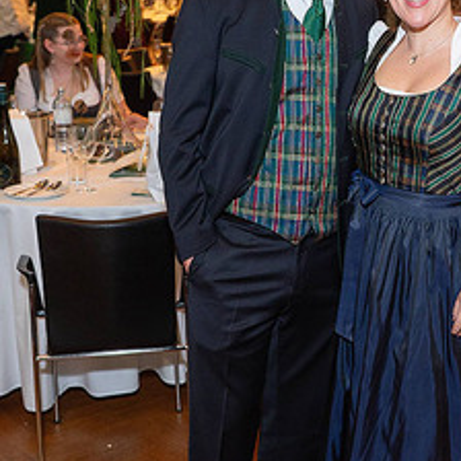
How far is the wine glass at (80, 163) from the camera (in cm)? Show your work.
Edges: (75, 126), (80, 192)
Real size ~ 24.4 cm
Size in the image = sqrt((80 - 75)**2 + (192 - 126)**2) = 66 px
Focal length ~ 870 px
Depth = focal length * real size / size in the image = 870 * 24.4 / 66 = 321.6 cm
